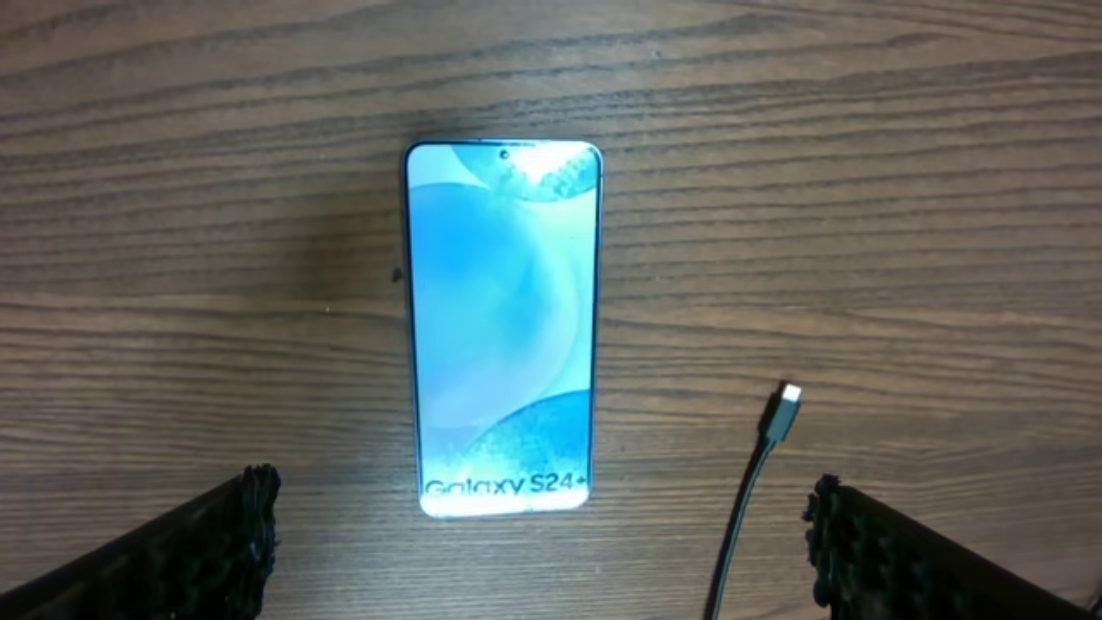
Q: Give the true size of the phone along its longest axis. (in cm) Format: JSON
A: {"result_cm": 15.7}
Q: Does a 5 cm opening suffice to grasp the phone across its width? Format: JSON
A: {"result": false}
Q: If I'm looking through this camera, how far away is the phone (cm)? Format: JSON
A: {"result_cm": 21.3}
